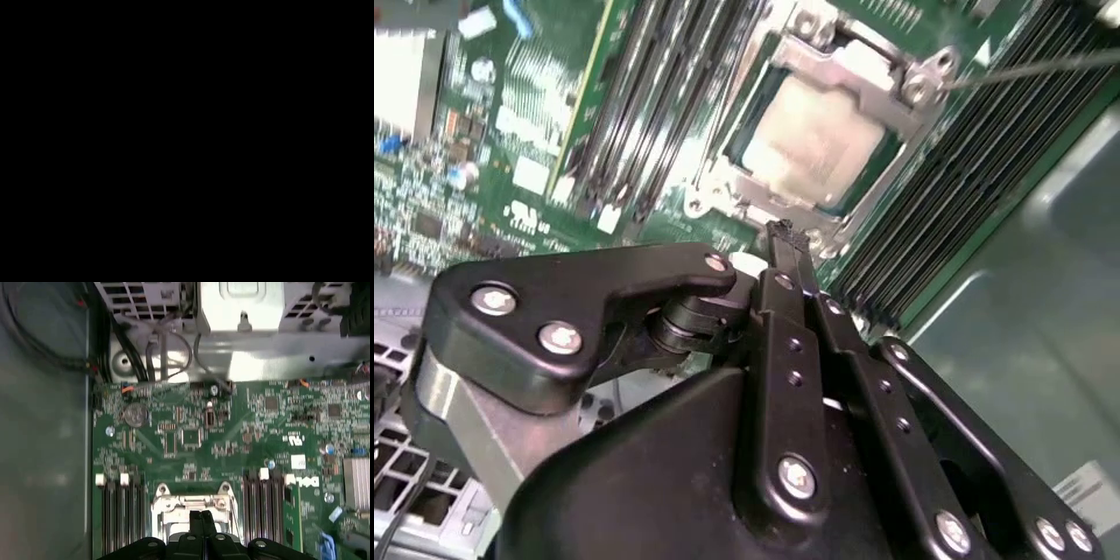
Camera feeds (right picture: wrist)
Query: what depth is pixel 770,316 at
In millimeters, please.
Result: 103
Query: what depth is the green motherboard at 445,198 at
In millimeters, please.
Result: 199
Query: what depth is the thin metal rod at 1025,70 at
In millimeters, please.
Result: 164
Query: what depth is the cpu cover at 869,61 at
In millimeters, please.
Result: 158
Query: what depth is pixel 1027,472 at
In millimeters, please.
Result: 96
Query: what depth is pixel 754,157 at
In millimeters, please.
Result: 177
